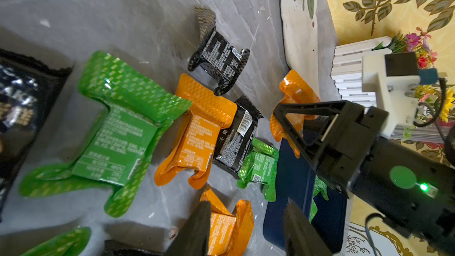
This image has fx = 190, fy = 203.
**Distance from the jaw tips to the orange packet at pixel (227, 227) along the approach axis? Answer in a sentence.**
Counting only the direction the gripper points, the orange packet at pixel (227, 227) is ahead of the jaw tips by 5.3cm.

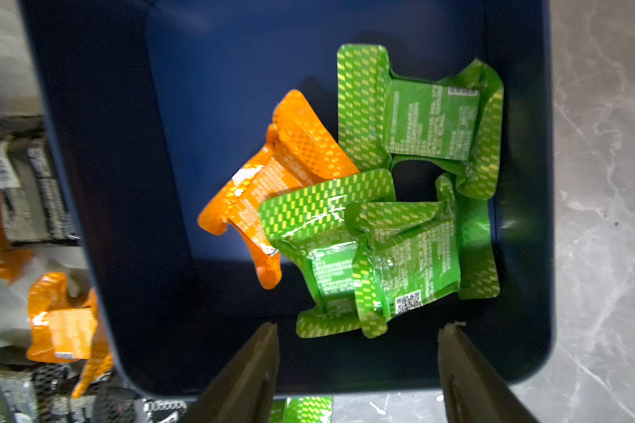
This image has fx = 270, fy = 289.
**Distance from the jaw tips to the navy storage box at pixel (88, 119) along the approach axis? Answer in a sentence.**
Counting only the direction the gripper points, the navy storage box at pixel (88, 119) is ahead of the jaw tips by 5.5cm.

